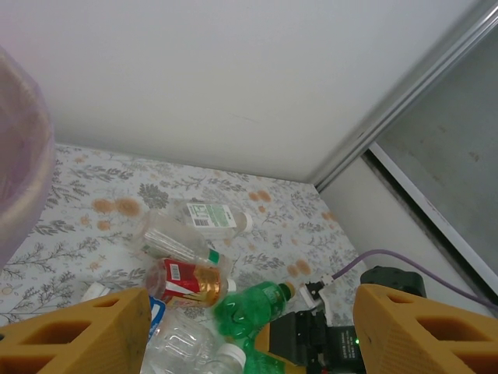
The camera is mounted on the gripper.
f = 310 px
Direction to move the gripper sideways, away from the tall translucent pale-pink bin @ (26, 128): right.
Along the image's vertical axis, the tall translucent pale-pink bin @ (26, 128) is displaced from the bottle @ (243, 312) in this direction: up.
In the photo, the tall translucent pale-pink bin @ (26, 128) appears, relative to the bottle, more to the left.
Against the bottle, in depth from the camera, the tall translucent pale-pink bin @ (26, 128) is closer.
